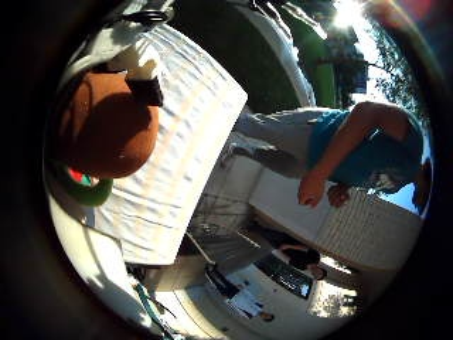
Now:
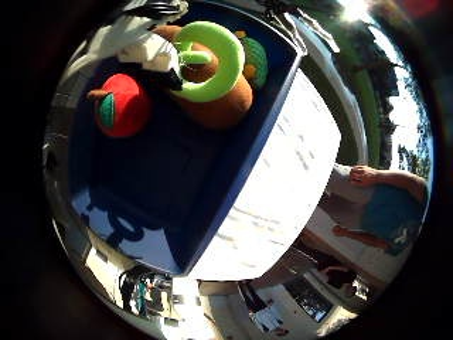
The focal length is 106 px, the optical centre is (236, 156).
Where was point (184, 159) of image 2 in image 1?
out of view
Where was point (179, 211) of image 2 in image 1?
out of view
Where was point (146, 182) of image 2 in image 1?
out of view
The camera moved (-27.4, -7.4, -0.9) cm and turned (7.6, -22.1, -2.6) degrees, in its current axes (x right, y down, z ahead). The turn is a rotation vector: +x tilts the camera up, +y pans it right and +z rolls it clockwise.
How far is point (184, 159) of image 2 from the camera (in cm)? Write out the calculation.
In image 1: out of view, so can't triangulate
Estimated depth ≈ 16.2 cm
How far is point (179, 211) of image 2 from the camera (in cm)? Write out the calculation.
In image 1: out of view, so can't triangulate
Estimated depth ≈ 16.6 cm
